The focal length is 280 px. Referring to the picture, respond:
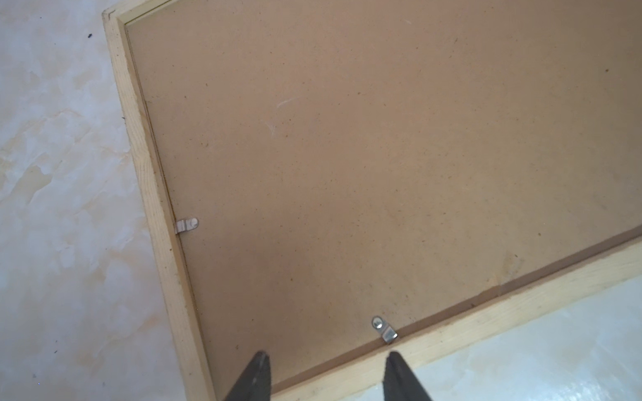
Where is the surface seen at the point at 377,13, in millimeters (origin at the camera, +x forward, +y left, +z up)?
(218, -44, 136)

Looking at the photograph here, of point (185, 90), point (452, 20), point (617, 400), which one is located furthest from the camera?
point (185, 90)

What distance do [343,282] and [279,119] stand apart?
0.121m

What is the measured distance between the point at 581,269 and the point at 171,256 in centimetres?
25.6

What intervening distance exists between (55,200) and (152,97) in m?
0.120

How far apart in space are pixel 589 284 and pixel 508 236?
4.4 centimetres

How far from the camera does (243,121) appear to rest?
0.713 ft

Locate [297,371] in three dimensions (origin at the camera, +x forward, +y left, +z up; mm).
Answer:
(173, 15, -102)

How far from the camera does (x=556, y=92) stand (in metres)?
0.183

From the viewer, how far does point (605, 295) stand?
16.0 centimetres

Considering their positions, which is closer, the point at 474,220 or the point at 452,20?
the point at 474,220

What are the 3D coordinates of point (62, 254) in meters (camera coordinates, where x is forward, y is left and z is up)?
(0.230, 0.211, -0.042)

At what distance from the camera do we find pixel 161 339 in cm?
20.1

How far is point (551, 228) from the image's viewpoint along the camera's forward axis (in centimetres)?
16.5

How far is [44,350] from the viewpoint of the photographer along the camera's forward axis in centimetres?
21.4

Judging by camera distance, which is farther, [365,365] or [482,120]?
[482,120]

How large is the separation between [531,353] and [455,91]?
0.163m

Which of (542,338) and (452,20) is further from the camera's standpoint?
(452,20)

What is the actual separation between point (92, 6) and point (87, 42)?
39 millimetres

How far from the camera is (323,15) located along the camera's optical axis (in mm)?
226

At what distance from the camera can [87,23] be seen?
284 millimetres

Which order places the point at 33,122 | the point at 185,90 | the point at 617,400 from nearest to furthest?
the point at 617,400 < the point at 185,90 < the point at 33,122

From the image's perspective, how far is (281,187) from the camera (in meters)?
0.201
